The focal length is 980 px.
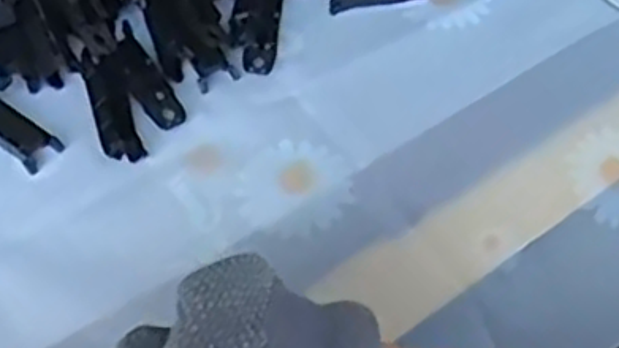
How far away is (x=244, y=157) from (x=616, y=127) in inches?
6.61

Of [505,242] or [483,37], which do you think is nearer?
[505,242]

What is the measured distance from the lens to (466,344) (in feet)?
1.27

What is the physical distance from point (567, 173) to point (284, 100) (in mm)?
130

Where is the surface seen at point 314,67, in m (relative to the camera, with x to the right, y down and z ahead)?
(0.002, -0.050, 0.456)

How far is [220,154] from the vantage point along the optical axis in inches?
16.88

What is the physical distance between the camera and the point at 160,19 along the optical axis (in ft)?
1.51

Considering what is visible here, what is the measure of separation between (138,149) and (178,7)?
0.07 meters

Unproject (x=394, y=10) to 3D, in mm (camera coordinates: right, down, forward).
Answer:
(42, -81, 482)

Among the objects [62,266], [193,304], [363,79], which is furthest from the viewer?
[363,79]

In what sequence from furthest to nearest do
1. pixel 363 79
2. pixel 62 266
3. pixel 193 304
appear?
pixel 363 79 → pixel 62 266 → pixel 193 304

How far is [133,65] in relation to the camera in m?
0.45

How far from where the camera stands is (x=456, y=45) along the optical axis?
46.7 centimetres

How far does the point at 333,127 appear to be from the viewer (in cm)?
43.4

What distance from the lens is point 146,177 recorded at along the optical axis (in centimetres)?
42.4

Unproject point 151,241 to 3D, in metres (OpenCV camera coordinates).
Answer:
(-0.065, 0.028, 0.406)

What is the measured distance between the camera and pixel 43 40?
44.4 centimetres

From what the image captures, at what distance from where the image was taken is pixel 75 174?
16.76 inches

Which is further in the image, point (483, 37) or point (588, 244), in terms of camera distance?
point (483, 37)

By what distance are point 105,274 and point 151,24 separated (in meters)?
0.13

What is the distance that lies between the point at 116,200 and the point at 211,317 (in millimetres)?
165

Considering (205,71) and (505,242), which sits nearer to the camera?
(505,242)

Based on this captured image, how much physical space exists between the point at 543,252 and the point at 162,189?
0.16m
